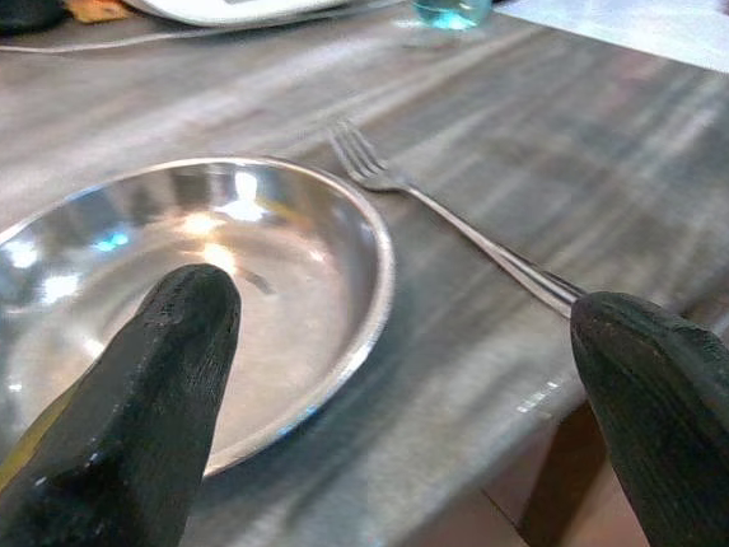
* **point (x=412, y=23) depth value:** 46 cm
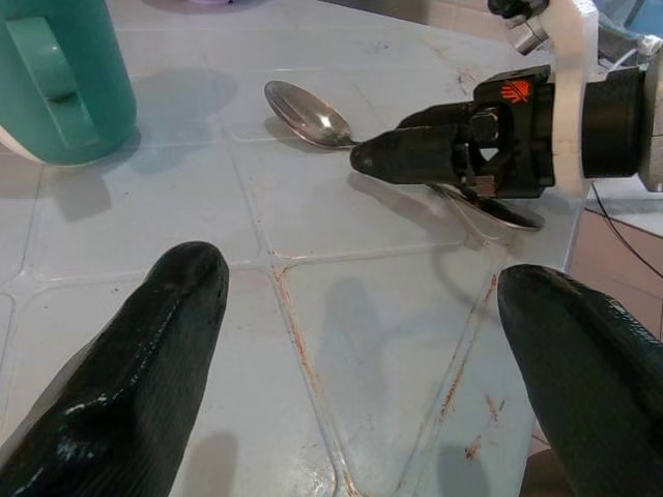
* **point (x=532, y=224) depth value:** 22 cm
